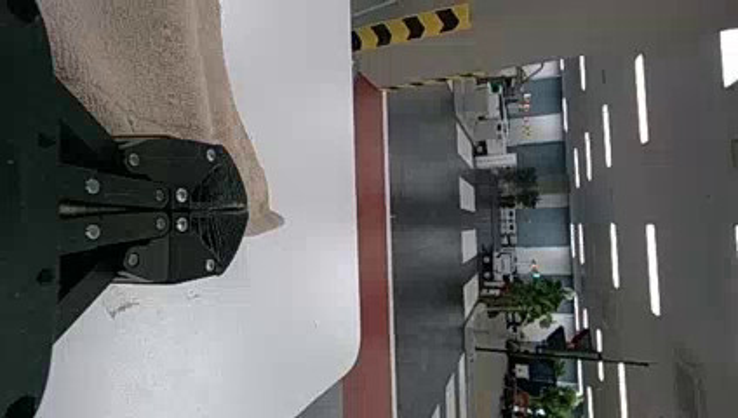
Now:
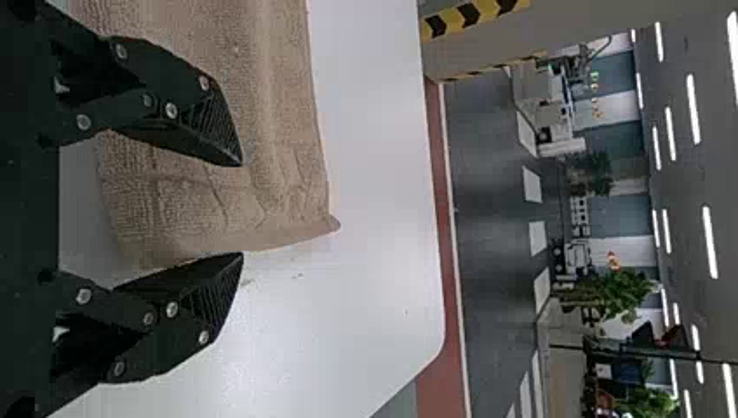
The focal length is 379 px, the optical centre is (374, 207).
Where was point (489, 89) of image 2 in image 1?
[432, 101]
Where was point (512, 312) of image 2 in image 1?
[442, 317]
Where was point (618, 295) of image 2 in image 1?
[538, 301]
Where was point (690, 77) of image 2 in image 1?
[605, 107]
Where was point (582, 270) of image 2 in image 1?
[508, 278]
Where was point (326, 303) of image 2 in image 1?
[227, 323]
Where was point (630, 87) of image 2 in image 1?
[557, 111]
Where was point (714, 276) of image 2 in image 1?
[616, 284]
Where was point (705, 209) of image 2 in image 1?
[612, 225]
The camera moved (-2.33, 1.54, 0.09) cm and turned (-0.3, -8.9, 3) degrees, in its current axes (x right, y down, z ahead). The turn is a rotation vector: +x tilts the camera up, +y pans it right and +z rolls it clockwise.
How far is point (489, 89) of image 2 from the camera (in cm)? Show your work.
In image 1: (432, 101)
Lens distortion: small
With the camera's turn undone = (432, 101) rotated by (0.3, 8.9, -3) degrees = (488, 90)
Disparity in x = 488 - 489 = -1 px, too small to triangulate
Depth ≈ 480.7 cm
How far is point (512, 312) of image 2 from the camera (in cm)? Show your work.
In image 1: (442, 317)
Lens distortion: small
With the camera's turn undone = (442, 317) rotated by (0.3, 8.9, -3) degrees = (511, 314)
Disparity in y = 314 - 312 = 2 px, too small to triangulate
Depth ≈ 461.2 cm
